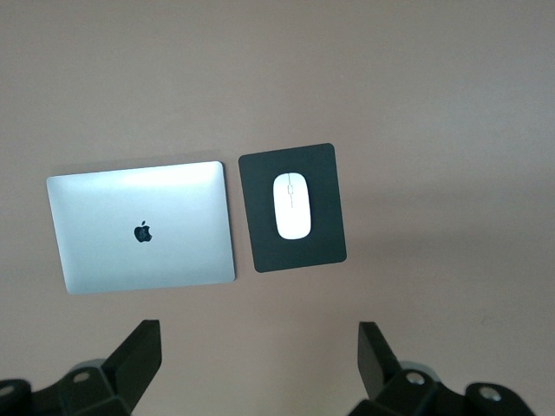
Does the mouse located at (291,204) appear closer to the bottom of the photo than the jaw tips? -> No
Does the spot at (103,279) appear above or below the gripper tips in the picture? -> Above
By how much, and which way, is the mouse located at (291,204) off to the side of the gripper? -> Right 2.9 cm
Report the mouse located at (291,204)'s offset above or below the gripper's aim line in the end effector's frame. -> Up 4.0 cm
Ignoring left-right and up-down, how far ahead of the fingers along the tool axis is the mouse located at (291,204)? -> 40.5 cm
